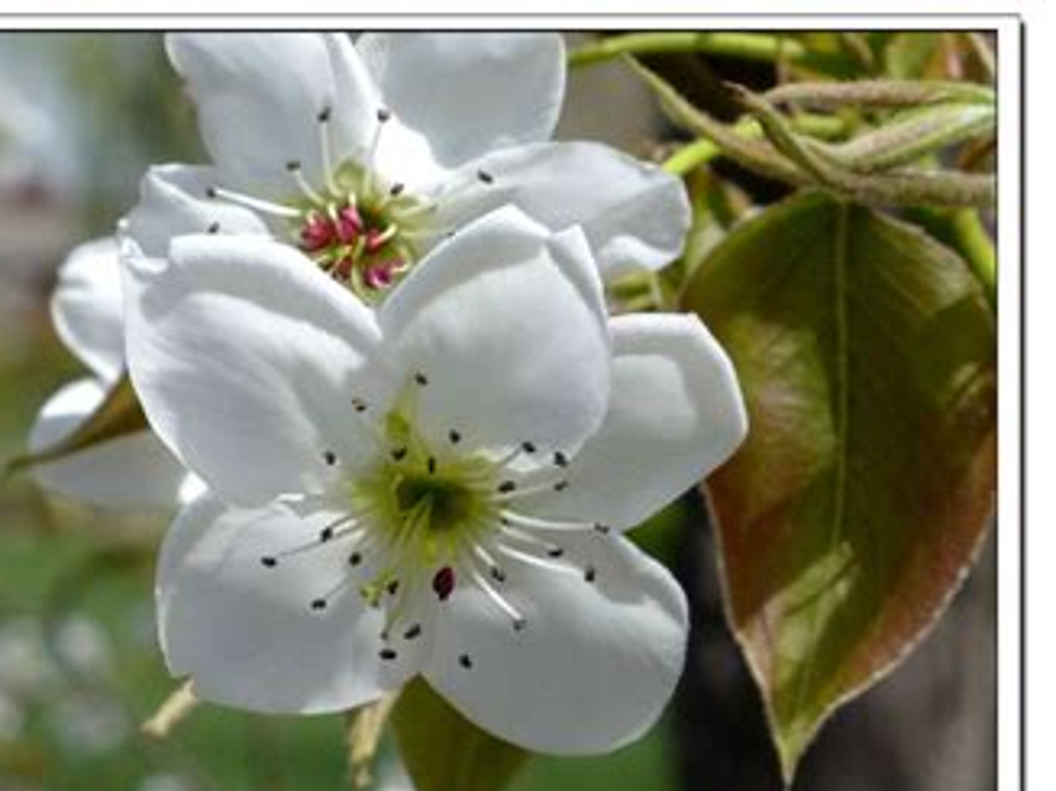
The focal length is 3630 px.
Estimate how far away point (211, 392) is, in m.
0.252
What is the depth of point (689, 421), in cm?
25.1
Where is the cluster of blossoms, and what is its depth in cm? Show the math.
Pixel: (402, 389)
Edge pixels: (266, 40), (544, 750)
Span in pixels = √((544 − 266)² + (750 − 40)²) = 762 px
True span ≈ 5.4 cm
Distance from the camera = focal length × true span / span in pixels = 3630 × 5.4 / 762 = 25.7 cm
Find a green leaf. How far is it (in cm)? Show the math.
Pixel: (847, 447)
Edge pixels: (789, 782), (854, 208)
Span in pixels = √((854 − 789)² + (782 − 208)²) = 578 px
True span ≈ 4.1 cm
Distance from the camera = focal length × true span / span in pixels = 3630 × 4.1 / 578 = 25.7 cm
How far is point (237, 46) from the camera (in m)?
0.260
